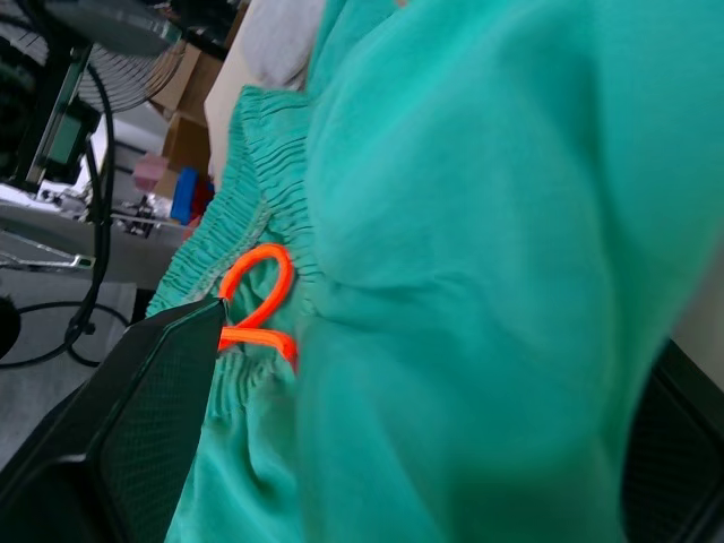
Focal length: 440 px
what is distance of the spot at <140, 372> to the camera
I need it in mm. The camera is 65 millimeters from the spot at <140, 372>.
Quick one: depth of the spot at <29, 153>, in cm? The spot at <29, 153> sits about 18.1 centimeters away.
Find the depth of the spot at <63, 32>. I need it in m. The depth is 0.185 meters.
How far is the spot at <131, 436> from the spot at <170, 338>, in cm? roughly 1.7 centimeters
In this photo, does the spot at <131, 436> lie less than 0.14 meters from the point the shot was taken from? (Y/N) Y
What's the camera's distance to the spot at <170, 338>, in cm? 7.4 centimeters.
